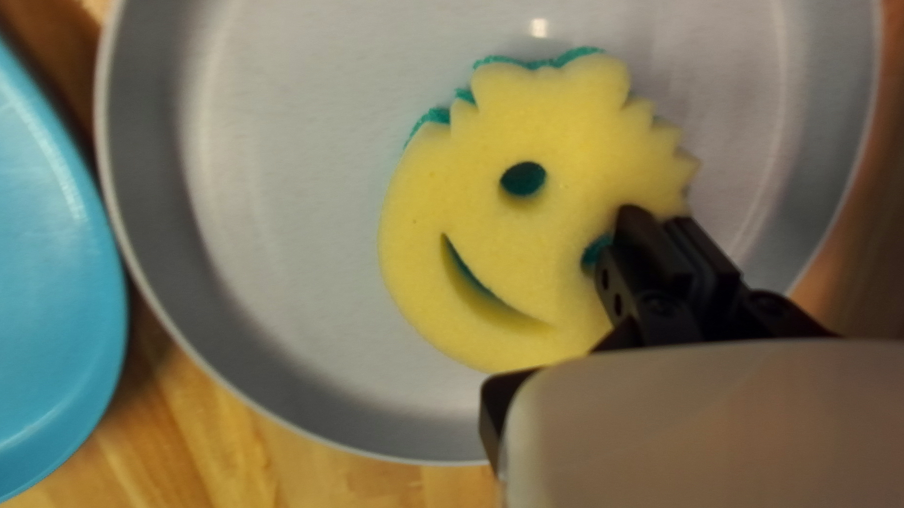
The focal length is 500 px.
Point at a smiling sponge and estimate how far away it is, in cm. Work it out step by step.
Position in the image: (547, 148)
Edge pixels: (435, 346), (621, 62)
Size in the image = sqrt((621 - 435)^2 + (346 - 62)^2) = 339 px
Actual size: about 10.3 cm
Distance from the camera = focal length * actual size / size in the image = 500 * 10.3 / 339 = 15.2 cm
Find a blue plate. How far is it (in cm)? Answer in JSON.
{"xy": [61, 272], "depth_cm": 18.2}
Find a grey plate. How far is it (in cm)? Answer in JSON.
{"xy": [265, 94], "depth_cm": 16.4}
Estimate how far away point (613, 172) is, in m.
0.145
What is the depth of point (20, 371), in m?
0.198
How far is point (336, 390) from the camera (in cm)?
21.8
